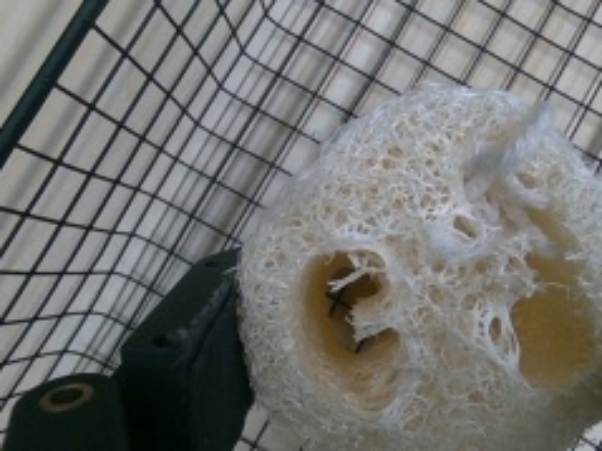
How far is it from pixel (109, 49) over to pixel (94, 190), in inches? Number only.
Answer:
1.8
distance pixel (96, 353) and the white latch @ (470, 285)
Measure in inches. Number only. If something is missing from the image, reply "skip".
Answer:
skip
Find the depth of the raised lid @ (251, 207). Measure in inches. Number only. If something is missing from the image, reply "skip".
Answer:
skip
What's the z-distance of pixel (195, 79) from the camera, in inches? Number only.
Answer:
7.1
